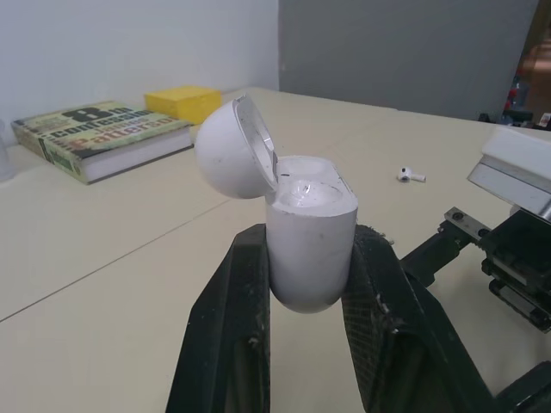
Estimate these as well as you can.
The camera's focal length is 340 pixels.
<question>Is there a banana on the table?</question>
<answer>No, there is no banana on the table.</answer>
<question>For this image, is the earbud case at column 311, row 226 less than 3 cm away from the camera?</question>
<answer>no</answer>
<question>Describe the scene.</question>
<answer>A black gripper holds an open white earbud case above a pale tabletop. A thick book and a yellow box sit at the back left, and a single white earbud lies on the table to the right. Part of another dark mechanical device with a white top is visible at the right edge.</answer>
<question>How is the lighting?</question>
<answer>Fairly bright and even</answer>
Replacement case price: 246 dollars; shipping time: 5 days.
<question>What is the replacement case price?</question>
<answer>246 dollars</answer>
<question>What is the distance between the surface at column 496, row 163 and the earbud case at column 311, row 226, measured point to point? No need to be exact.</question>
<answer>Close to 11 cm.</answer>
